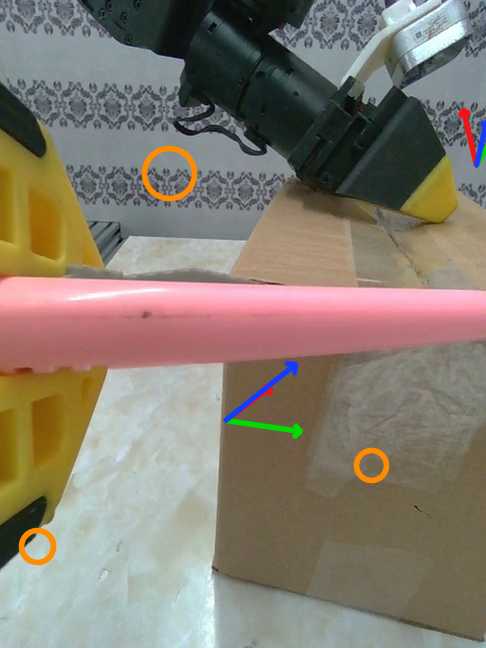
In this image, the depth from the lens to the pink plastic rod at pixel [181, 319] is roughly 6 cm.
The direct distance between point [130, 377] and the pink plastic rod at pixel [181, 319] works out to 31 cm.
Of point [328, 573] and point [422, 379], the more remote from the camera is point [328, 573].
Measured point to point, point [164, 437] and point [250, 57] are 27 cm apart.
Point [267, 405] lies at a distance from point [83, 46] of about 74 cm.
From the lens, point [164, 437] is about 29 cm away.
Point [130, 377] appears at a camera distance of 35 cm.
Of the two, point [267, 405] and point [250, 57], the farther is point [250, 57].
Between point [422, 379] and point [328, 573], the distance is 12 cm.
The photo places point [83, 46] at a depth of 64 cm.
